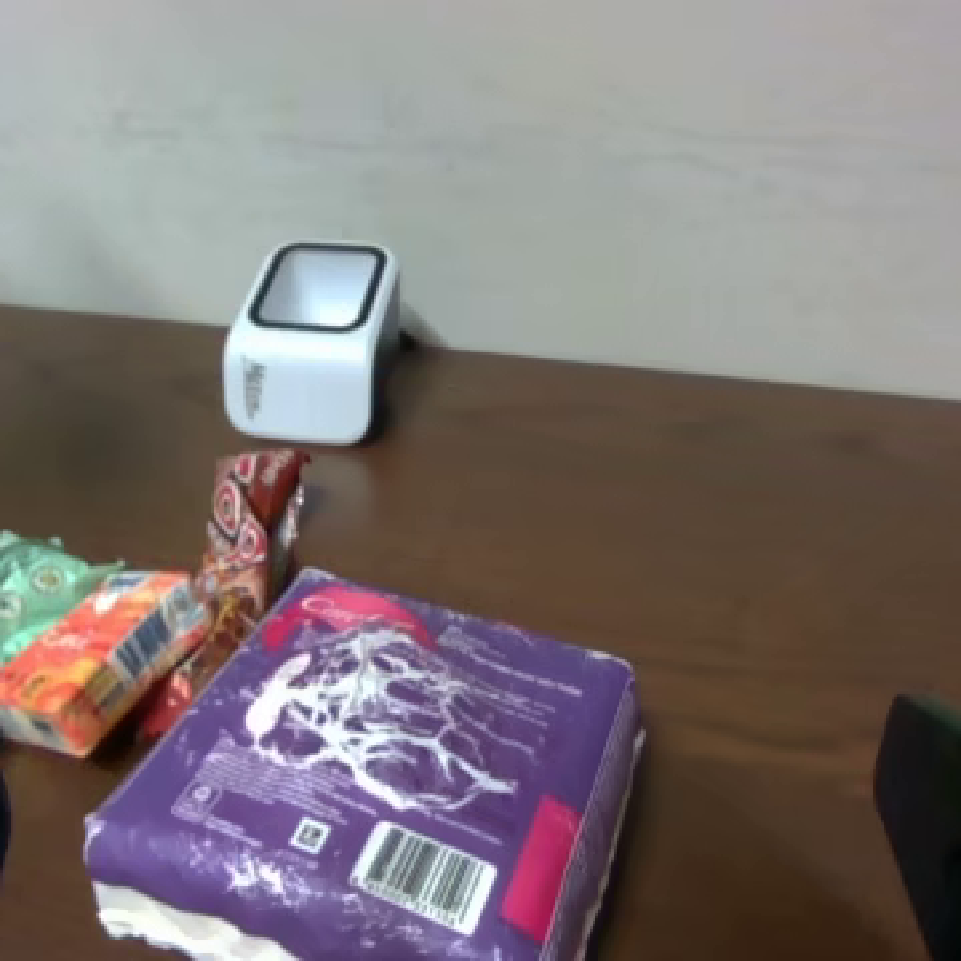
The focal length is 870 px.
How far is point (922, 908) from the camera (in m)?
0.09
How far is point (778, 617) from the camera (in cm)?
36.6
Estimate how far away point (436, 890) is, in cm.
20.4
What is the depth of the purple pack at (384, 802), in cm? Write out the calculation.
True size ≈ 13.2 cm
Edges: (163, 738), (613, 869)
Size in the image = sqrt((613 - 163)^2 + (869 - 738)^2) = 469 px
Depth = focal length * true size / size in the image = 870 * 13.2 / 469 = 24.5 cm
